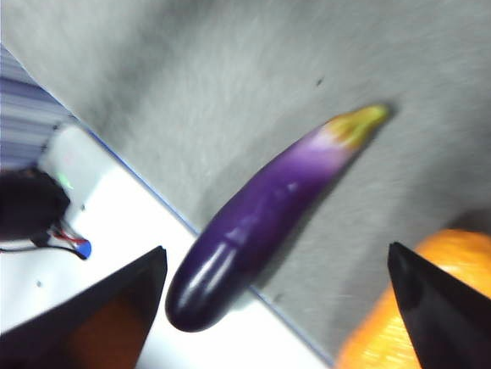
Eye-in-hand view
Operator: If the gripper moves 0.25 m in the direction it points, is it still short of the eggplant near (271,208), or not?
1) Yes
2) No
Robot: 2
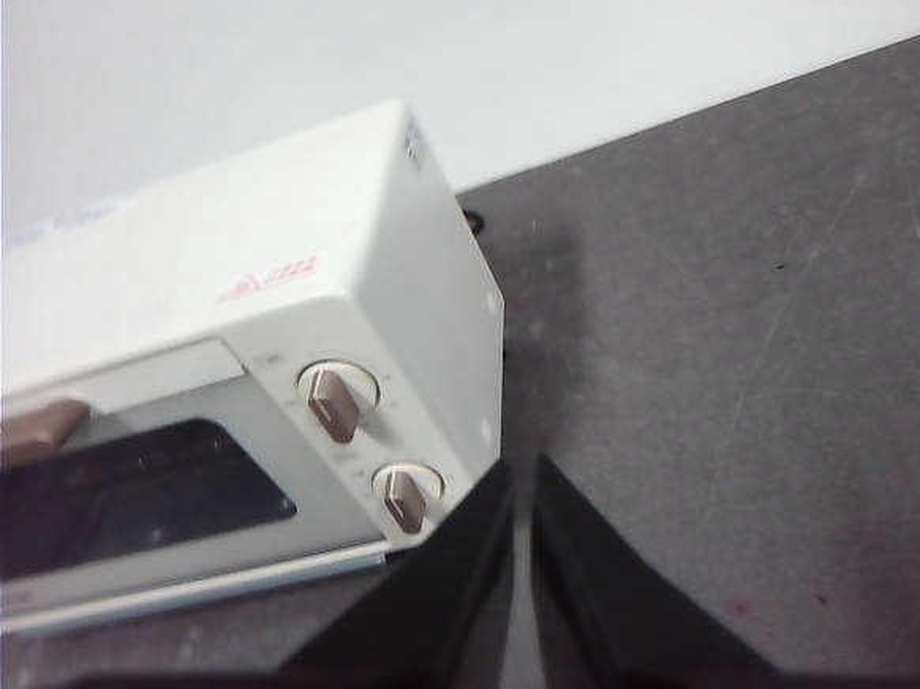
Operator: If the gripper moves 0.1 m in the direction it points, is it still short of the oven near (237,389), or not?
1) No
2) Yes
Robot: 2
